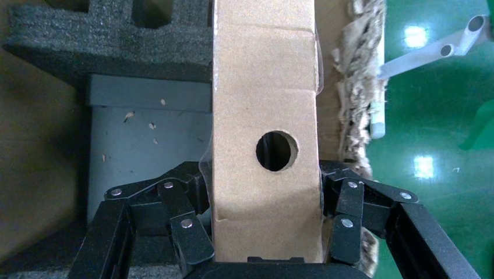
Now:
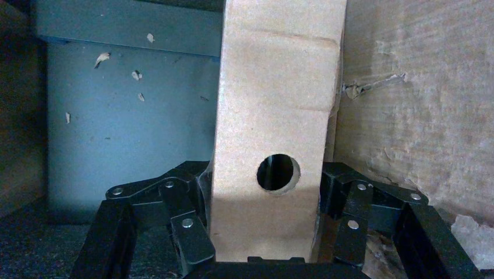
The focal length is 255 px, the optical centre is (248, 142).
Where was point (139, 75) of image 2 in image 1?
[154, 126]
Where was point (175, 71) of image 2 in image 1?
[179, 121]
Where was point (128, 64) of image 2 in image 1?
[146, 118]
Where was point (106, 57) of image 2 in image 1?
[132, 114]
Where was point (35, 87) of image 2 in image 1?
[83, 137]
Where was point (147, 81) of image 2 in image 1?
[159, 130]
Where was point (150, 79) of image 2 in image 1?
[161, 128]
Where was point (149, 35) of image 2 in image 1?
[162, 100]
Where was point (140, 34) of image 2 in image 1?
[155, 99]
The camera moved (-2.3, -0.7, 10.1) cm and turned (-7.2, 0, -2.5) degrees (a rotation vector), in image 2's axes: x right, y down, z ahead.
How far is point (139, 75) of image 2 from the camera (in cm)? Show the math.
In image 1: (154, 126)
Lens distortion: small
With the camera's turn undone = (154, 126) rotated by (7.2, 0, 2.5) degrees = (154, 89)
Parallax in x = 154 - 139 = 15 px
Pixels from centre = 154 - 248 = -94 px
Depth = (focal length × move right - pixels from centre × move ahead) / parallax = (255 × (-2.3) - (-94) × 10.1) / 15 = (-586.5 - (-949.4)) / 15 = 362.9 / 15 = 24.2 cm
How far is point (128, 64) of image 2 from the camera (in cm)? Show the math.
In image 1: (146, 118)
Lens distortion: small
With the camera's turn undone = (146, 118) rotated by (7.2, 0, 2.5) degrees = (146, 81)
Parallax in x = 146 - 128 = 18 px
Pixels from centre = 146 - 248 = -102 px
Depth = (focal length × move right - pixels from centre × move ahead) / parallax = (255 × (-2.3) - (-102) × 10.1) / 18 = (-586.5 - (-1030.2)) / 18 = 443.7 / 18 = 24.6 cm
